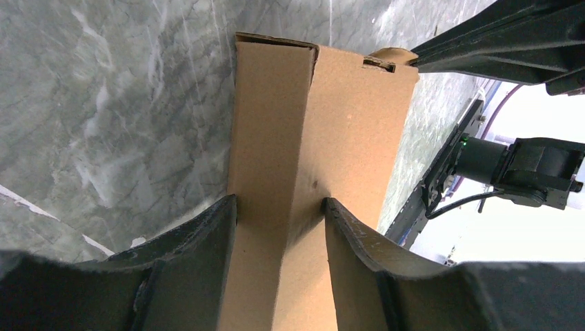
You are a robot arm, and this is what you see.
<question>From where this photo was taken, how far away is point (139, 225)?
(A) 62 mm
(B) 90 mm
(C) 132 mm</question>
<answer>(C) 132 mm</answer>
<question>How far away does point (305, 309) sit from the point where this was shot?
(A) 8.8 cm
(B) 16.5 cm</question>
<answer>(B) 16.5 cm</answer>
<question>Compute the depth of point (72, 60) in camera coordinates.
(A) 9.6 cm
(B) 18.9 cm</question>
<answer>(A) 9.6 cm</answer>
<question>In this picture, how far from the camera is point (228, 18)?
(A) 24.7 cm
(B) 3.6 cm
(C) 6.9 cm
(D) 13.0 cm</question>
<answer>(D) 13.0 cm</answer>
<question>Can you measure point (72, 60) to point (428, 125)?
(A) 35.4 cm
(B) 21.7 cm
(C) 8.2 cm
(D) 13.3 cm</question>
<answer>(A) 35.4 cm</answer>
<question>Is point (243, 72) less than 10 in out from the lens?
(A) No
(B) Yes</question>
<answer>(B) Yes</answer>
